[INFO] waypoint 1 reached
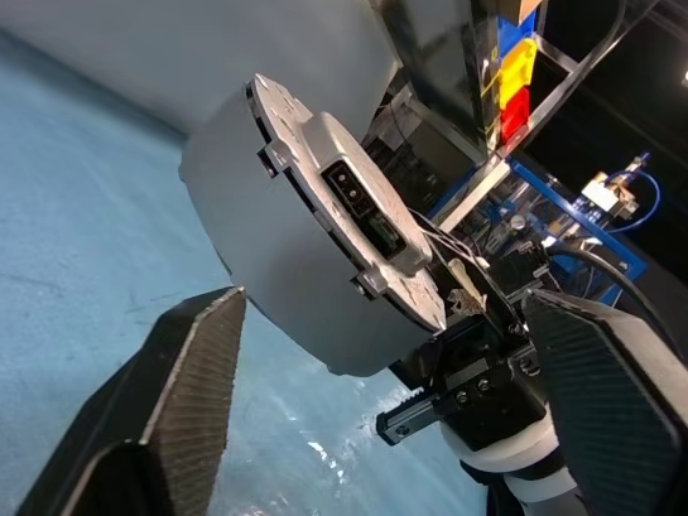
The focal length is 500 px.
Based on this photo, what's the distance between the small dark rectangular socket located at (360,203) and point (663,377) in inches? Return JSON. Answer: {"value_in": 2.8}
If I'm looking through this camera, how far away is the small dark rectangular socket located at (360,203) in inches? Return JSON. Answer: {"value_in": 4.7}
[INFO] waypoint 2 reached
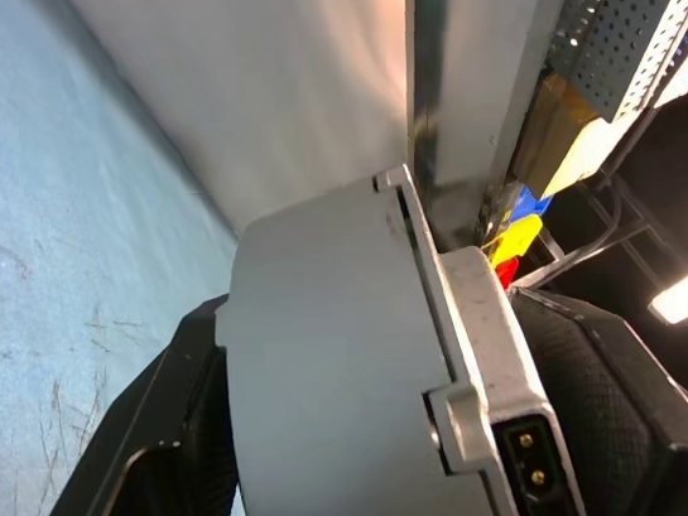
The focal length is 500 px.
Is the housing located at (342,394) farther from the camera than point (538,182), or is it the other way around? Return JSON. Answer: {"value": "point (538,182)"}
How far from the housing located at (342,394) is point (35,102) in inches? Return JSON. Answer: {"value_in": 13.2}
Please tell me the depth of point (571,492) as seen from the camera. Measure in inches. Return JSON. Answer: {"value_in": 2.5}
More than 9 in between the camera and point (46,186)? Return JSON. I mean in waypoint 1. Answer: {"value": true}
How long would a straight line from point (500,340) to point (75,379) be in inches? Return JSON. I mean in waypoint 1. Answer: {"value_in": 7.2}
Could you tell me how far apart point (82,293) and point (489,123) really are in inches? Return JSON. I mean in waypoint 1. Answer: {"value_in": 38.6}
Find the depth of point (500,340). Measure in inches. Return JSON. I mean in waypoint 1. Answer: {"value_in": 7.3}
